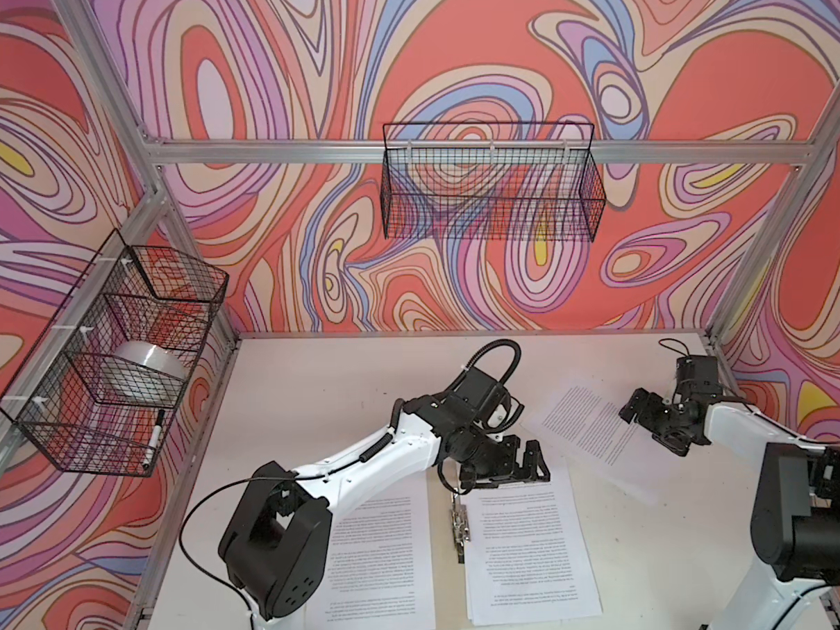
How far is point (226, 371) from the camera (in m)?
1.22
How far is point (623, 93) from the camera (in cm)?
88.2
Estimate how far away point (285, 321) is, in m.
1.25
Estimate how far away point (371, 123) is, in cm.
90.9
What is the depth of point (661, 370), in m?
1.19
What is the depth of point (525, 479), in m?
0.74
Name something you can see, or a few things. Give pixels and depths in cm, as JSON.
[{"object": "silver tape roll", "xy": [141, 372], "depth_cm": 71.1}]
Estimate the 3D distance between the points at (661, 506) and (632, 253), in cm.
54.5
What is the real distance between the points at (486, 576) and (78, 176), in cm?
90.0
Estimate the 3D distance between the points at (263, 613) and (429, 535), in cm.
43.7
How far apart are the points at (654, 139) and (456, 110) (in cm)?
36.8
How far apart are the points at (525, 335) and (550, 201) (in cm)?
33.7
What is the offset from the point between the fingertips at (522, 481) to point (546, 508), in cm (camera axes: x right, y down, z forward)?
5.9, 6.9, 10.1
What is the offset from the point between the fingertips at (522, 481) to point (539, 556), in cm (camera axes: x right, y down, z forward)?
3.6, 14.1, 5.0
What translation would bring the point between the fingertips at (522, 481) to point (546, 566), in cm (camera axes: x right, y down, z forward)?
4.7, 15.5, 3.9
